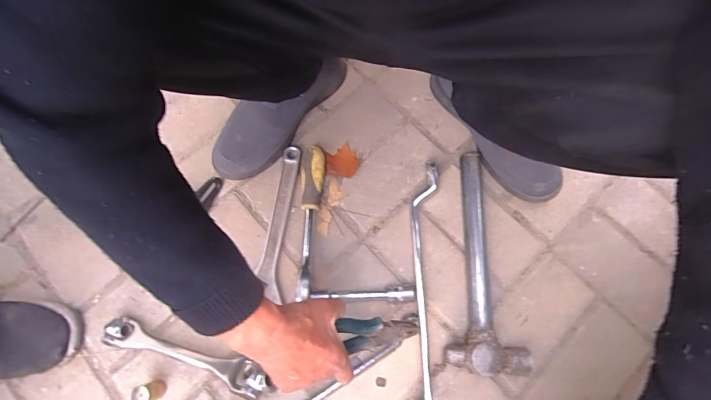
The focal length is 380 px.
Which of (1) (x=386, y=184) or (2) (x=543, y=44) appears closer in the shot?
(2) (x=543, y=44)

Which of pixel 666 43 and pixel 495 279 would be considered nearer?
pixel 666 43

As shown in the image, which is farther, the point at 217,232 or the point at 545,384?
the point at 545,384

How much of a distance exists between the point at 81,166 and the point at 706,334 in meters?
0.373

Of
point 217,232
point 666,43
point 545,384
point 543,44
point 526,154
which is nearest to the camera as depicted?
point 666,43

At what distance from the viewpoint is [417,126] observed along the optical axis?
2.130 ft

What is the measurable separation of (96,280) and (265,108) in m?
0.353

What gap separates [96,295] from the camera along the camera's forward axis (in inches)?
21.94

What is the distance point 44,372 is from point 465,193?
2.098 ft

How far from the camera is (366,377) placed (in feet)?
1.745

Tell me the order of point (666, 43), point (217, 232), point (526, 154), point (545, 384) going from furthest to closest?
point (545, 384), point (526, 154), point (217, 232), point (666, 43)

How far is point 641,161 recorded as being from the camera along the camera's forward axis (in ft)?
0.930

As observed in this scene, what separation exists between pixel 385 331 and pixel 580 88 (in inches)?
13.38

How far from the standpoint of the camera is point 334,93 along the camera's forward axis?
2.219ft

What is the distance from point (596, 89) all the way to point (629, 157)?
5.9cm

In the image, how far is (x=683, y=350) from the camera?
21.5 cm

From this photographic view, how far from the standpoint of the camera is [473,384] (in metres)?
0.530

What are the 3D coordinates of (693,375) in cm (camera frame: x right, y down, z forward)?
(18.3, 9.5, 20.8)

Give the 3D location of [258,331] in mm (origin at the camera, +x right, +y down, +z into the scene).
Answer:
(-89, 121, 355)

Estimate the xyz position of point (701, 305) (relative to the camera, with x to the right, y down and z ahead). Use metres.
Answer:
(0.190, 0.058, 0.211)

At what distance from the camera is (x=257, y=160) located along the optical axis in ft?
1.916

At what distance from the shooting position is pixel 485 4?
319mm

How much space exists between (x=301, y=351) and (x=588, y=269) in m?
0.448
